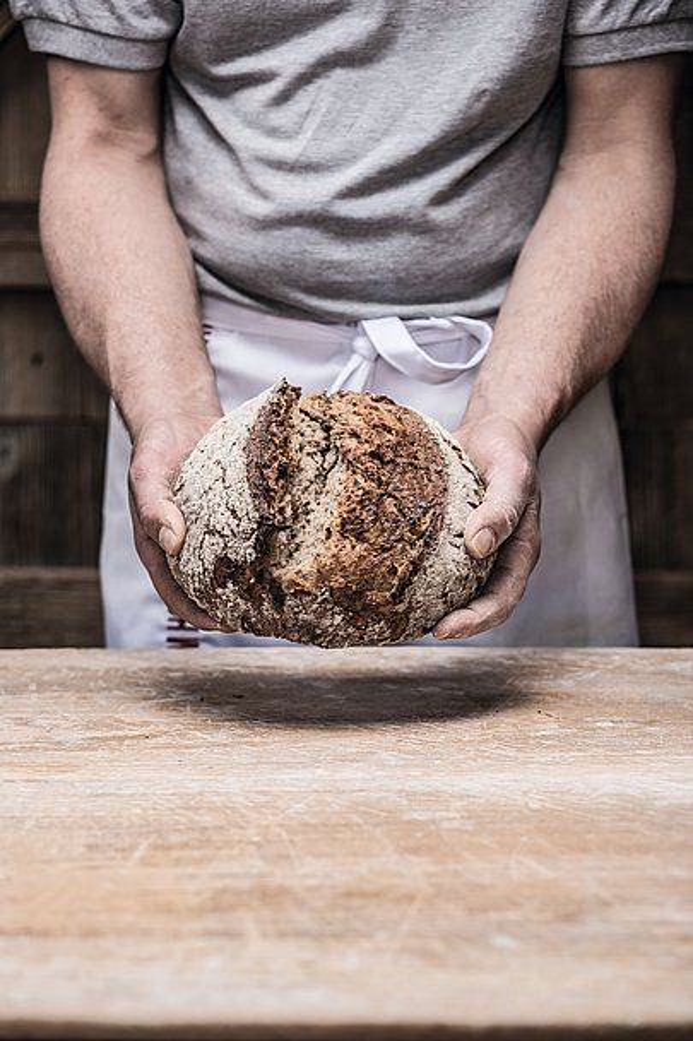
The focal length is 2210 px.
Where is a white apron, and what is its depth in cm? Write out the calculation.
Pixel: (440, 391)
Edge pixels: (112, 422), (625, 509)
Size in the image = √((625 - 112)² + (509 - 422)²) = 520 px
Physical size ≈ 48.0 cm
Distance = focal length × physical size / size in the image = 2210 × 48.0 / 520 = 204.0 cm
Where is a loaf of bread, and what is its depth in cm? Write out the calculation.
Pixel: (327, 521)
Edge pixels: (180, 507), (488, 562)
Size in the image = √((488 - 180)² + (562 - 507)²) = 313 px
Physical size ≈ 23.0 cm
Distance = focal length × physical size / size in the image = 2210 × 23.0 / 313 = 162.4 cm
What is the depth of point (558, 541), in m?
2.038
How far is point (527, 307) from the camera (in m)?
1.917
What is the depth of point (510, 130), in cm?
196.0
